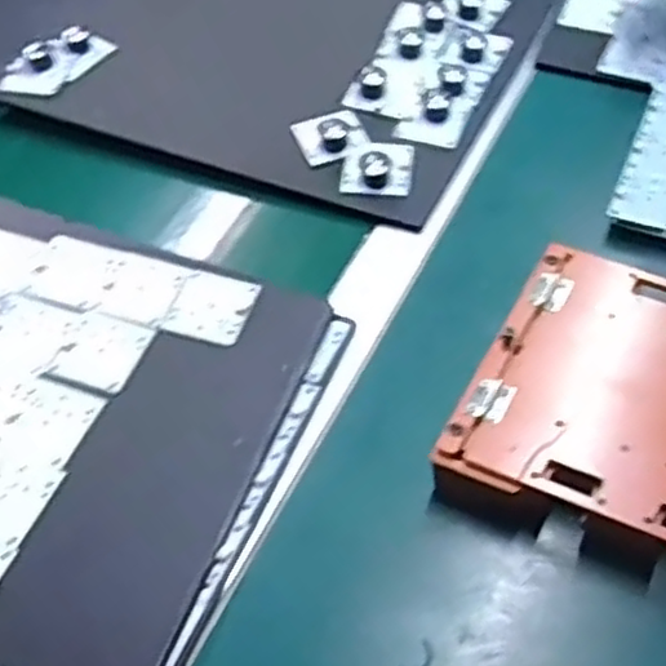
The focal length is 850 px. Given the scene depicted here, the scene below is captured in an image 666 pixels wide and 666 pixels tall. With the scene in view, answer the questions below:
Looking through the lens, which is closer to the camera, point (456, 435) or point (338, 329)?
point (456, 435)

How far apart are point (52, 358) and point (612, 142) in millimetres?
390

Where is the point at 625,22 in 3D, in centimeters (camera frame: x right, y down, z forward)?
(22.7, -23.9, 66.6)

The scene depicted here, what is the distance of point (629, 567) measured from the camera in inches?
16.61

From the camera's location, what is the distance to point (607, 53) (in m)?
0.663

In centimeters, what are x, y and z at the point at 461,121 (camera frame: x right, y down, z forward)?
(9.4, -15.1, 62.9)

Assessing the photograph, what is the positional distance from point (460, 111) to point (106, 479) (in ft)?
1.185

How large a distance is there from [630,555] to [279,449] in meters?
0.202

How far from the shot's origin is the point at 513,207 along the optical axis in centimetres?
58.0

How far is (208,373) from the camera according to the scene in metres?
0.506

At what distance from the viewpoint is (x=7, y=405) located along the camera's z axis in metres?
0.497

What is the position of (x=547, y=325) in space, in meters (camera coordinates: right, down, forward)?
(0.122, -0.004, 0.476)

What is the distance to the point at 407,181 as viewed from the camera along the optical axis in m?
0.601

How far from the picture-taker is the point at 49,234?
570 millimetres

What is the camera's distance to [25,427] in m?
0.489

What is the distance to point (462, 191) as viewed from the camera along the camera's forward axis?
1.933 feet

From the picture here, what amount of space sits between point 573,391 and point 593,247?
146 mm

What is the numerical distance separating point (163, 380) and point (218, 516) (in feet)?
0.299

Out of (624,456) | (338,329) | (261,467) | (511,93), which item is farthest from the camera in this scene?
(511,93)

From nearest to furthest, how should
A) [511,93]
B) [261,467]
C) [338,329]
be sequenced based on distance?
[261,467] → [338,329] → [511,93]

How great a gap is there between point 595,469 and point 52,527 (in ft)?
0.925

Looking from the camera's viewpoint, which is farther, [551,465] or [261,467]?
[261,467]
